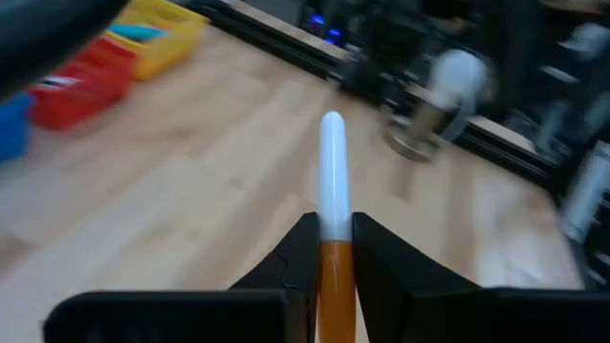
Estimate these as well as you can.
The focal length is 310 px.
Q: which is nearer, the spot at (211,222) or the spot at (162,103)
A: the spot at (211,222)
Q: Could you work out the distance between the spot at (360,78) and the orange-and-white marker seen at (331,224)? A rough figure will do.
A: about 50 centimeters
Q: Of the spot at (337,145) and the spot at (106,129), which sits deeper in the scene?
A: the spot at (106,129)
Q: What's the distance to the orange-and-white marker seen at (331,224) from the camera position? A rough figure will do.
A: about 10 centimeters
Q: which of the spot at (490,38) and the spot at (360,78) does the camera see from farther away
A: the spot at (360,78)
Q: What is the distance between the camera and the spot at (460,15)? A rough figure will do.
A: about 23 centimeters
Q: Can you estimate how far the spot at (106,129) is from the spot at (211,222)? A rough figure will do.
A: about 16 centimeters
